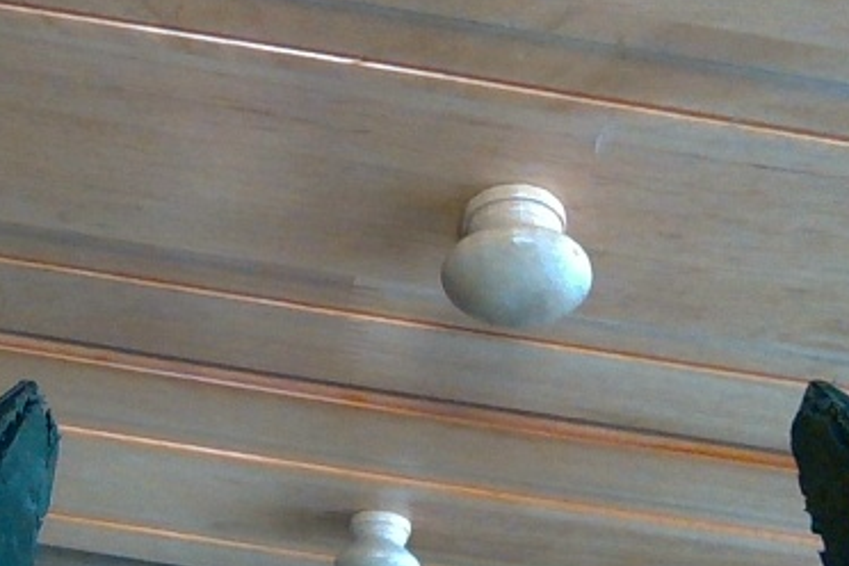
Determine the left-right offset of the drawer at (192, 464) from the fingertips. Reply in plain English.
In the left-right direction, the drawer at (192, 464) is displaced from the claw by 4.7 cm to the left.
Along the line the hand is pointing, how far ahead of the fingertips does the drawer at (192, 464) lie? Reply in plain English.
The forward offset of the drawer at (192, 464) from the gripper's fingertips along the approach axis is 11.0 cm.
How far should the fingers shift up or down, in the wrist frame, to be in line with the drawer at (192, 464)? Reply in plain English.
In the wrist view, the vertical jog that puts the tool tip in line with the drawer at (192, 464) is 12.5 cm down.
